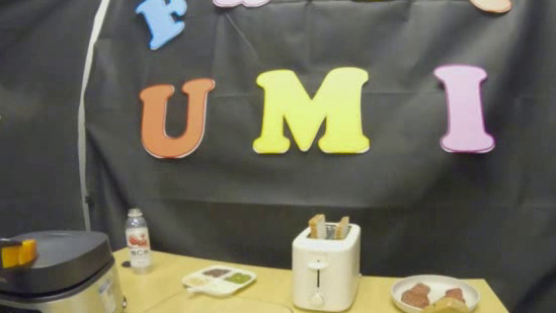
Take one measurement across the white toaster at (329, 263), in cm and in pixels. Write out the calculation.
Physical span ≈ 13.8 cm
Opposite edges: (290, 262), (359, 265)
Apparent span = √((359 - 290)² + (265 - 262)²) = 69 px
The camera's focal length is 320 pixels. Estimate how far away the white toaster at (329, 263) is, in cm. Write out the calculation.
Distance from the camera = focal length · physical span / apparent span = 320 · 13.8 / 69 = 64.0 cm
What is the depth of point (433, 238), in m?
0.90
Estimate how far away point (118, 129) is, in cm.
101.0
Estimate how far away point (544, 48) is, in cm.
74.6
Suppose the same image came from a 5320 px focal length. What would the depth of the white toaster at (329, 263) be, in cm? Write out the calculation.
Distance from the camera = focal length · physical span / apparent span = 5320 · 13.8 / 69 = 1064.0 cm
